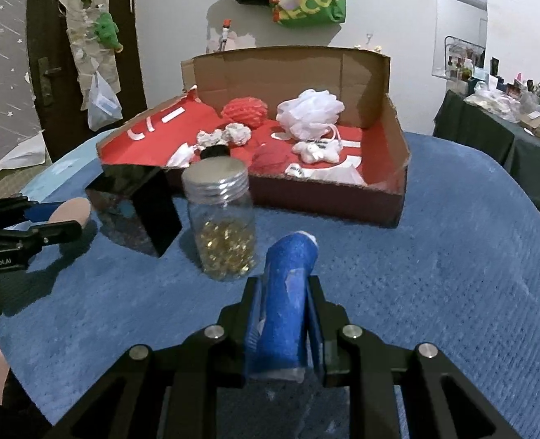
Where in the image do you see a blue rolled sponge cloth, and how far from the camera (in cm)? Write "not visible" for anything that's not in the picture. (x=284, y=305), 10 cm
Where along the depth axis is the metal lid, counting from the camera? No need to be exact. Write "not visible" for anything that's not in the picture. It's roughly 14 cm from the lens.
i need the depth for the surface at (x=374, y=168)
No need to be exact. Roughly 26 cm from the viewpoint.
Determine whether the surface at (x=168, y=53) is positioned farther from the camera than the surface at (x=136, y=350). yes
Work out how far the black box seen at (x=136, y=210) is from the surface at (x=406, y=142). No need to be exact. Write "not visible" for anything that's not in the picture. Around 21 cm.
